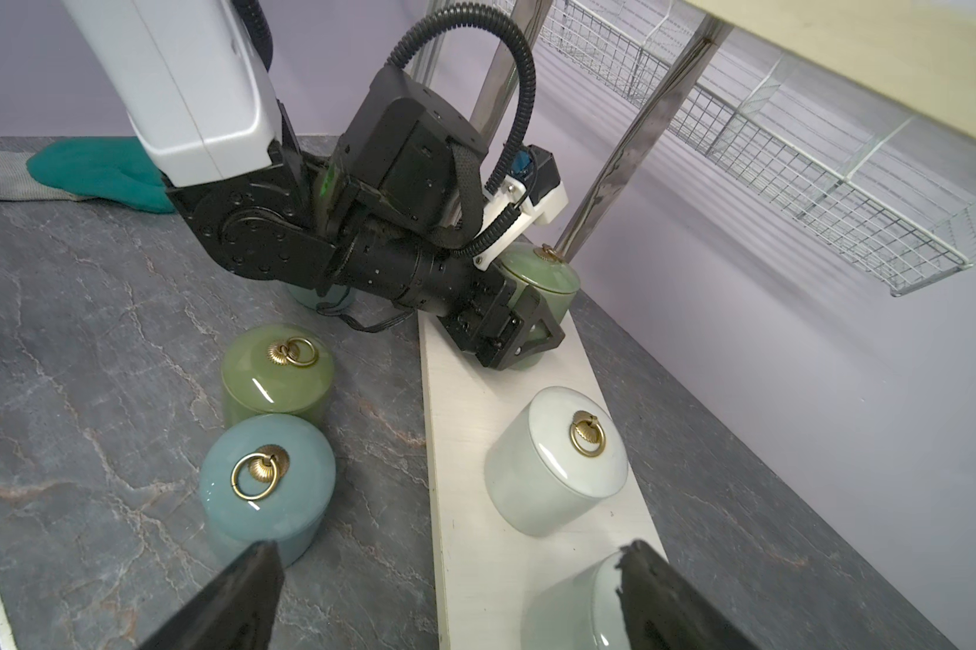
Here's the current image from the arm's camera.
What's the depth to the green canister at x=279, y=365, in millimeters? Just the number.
278
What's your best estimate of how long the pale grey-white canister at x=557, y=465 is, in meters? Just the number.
0.10
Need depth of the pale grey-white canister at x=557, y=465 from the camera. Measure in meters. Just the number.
0.24
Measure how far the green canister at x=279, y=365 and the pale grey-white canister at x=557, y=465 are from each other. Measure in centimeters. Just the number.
20
